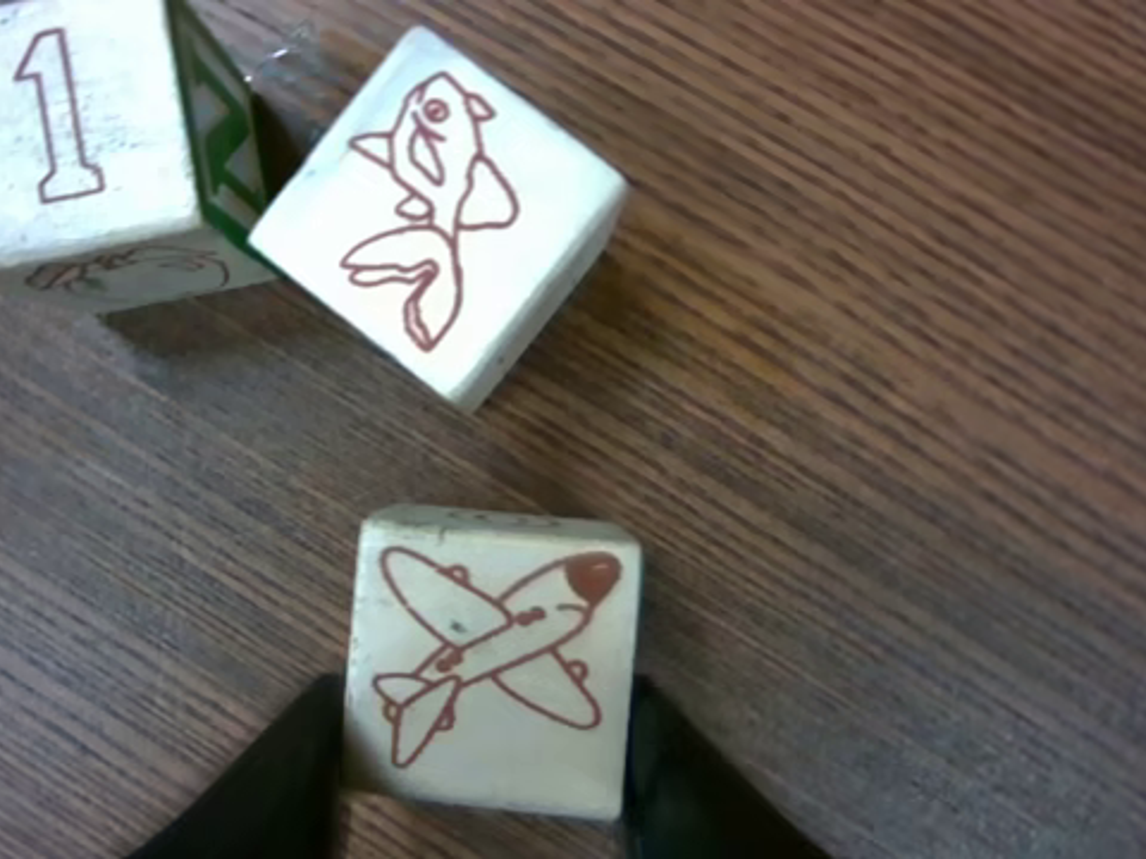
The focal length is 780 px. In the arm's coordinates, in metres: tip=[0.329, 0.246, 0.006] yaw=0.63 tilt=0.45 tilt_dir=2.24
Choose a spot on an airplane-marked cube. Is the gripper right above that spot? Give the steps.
Airplane-marked cube: pixel (495, 592)
Going straight down, the gripper lands at: (483, 711)
Offset right in the image: about 0.002 m
Offset up in the image: about 0.017 m
Image right, in the arm's axes = (cos(yaw), sin(yaw)) = (cos(0.63), sin(0.63)) = (0.808, 0.589)
Image up, in the arm's axes = (-sin(yaw), cos(yaw)) = (-0.589, 0.808)
Move = offset right * image right + offset up * image up = 0.002 * (0.808, 0.589) + 0.017 * (-0.589, 0.808) = (-0.008, 0.015) m
Goal = tip + move = (0.329, 0.246) + (-0.008, 0.015) = (0.321, 0.261) m
Length of the move = sqrt((-0.008)^2 + 0.015^2) = 0.017 m
Lined up (within 0.02 m)? 0.017 < 0.02, so yes
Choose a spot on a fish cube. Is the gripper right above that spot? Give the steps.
Fish cube: pixel (435, 225)
Going straight down, the gripper lands at: (483, 711)
Offset right in the image: about -0.005 m
Offset up in the image: about 0.057 m
Image right, in the arm's axes = (cos(yaw), sin(yaw)) = (cos(0.63), sin(0.63)) = (0.808, 0.589)
Image up, in the arm's axes = (-sin(yaw), cos(yaw)) = (-0.589, 0.808)
Move = offset right * image right + offset up * image up = -0.005 * (0.808, 0.589) + 0.057 * (-0.589, 0.808) = (-0.038, 0.043) m
Goal = tip + move = (0.329, 0.246) + (-0.038, 0.043) = (0.291, 0.289) m
Length of the move = sqrt((-0.038)^2 + 0.043^2) = 0.057 m
Lined up (within 0.02 m)? 0.057 >= 0.02, so no
